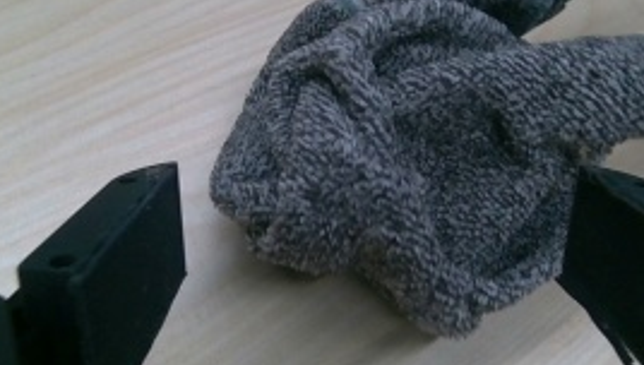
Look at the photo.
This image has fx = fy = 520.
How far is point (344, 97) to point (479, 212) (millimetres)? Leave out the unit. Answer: 50
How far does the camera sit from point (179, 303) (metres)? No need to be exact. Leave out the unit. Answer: 0.16
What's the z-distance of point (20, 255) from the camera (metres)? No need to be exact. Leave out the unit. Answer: 0.16
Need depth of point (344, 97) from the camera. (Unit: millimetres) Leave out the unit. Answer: 132
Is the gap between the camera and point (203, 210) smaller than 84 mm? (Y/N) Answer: N
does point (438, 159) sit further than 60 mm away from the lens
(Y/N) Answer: Y
